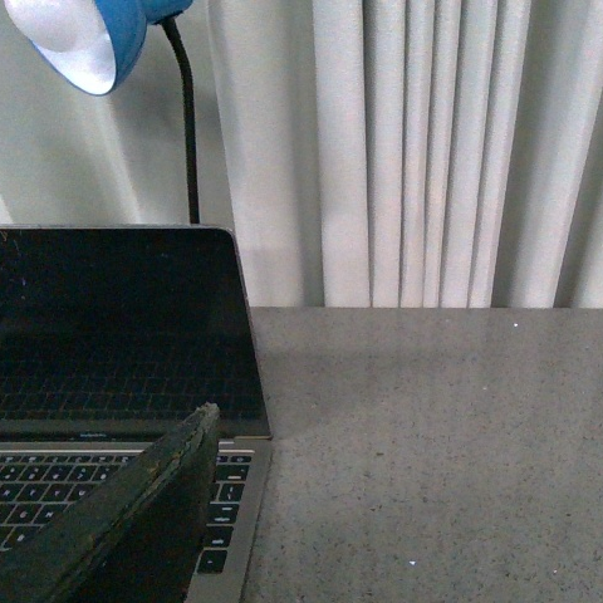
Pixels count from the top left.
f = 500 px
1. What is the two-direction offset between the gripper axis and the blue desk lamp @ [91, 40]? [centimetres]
left: 20.8 centimetres and up: 5.8 centimetres
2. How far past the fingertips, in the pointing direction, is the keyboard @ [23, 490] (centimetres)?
18.5 centimetres
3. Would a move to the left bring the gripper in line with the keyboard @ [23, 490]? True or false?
true
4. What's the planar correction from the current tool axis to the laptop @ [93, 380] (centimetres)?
left: 23.0 centimetres and down: 17.2 centimetres
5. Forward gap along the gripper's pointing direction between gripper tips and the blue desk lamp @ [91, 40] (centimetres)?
31.4 centimetres
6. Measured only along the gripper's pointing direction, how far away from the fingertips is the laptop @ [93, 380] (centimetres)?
23.0 centimetres
